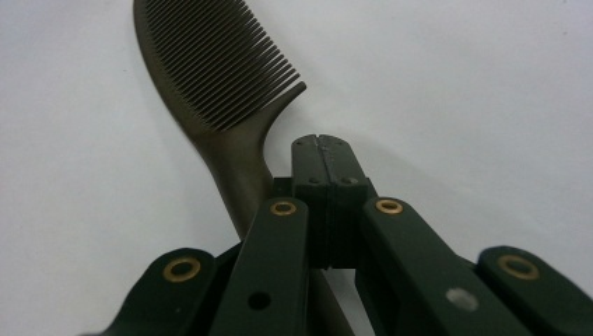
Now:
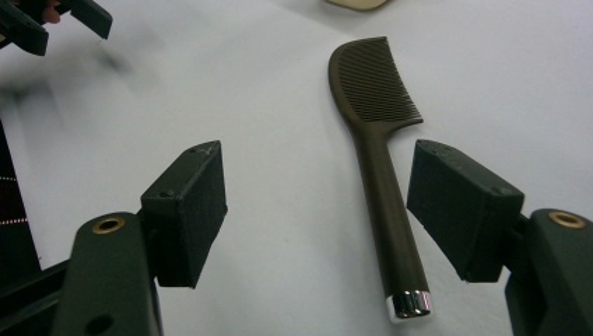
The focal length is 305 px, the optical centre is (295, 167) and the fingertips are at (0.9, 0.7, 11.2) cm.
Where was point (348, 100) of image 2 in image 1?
[186, 100]
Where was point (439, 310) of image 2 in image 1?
out of view
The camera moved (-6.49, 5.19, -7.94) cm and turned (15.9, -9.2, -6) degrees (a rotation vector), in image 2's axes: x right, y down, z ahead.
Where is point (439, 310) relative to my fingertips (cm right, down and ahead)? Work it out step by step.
In image 1: out of view, so can't triangulate
Estimated depth: about 13.7 cm
Right of the camera = (x - centre x) * depth / focal length = (439 - 295) * 13.7 / 305 = 6.5 cm
Down from the camera = (y - centre y) * depth / focal length = (310 - 167) * 13.7 / 305 = 6.4 cm
From the fingertips = (right, down, depth) - fingertips = (6.5, 6.4, 13.7) - (0.9, 0.7, 11.2) = (5.6, 5.7, 2.5) cm
Between the fingers? no
